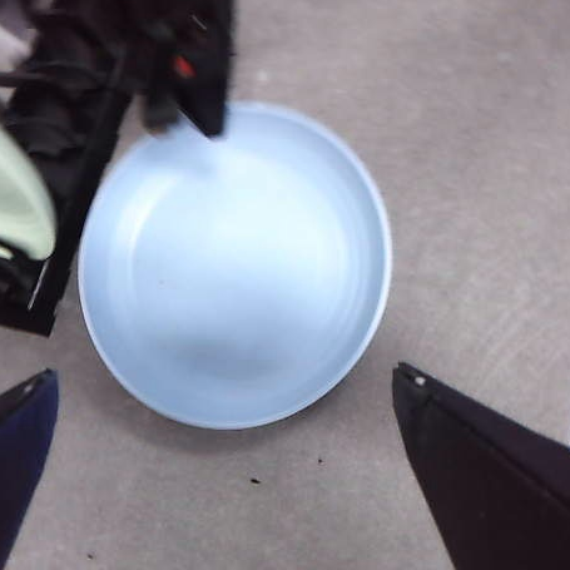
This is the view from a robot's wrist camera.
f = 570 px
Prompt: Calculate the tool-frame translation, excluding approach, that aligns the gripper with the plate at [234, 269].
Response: 0.6 centimetres right, 5.8 centimetres down

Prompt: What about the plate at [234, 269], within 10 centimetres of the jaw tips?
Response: no

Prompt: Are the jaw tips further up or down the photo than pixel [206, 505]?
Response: up

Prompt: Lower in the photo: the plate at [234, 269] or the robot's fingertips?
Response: the robot's fingertips

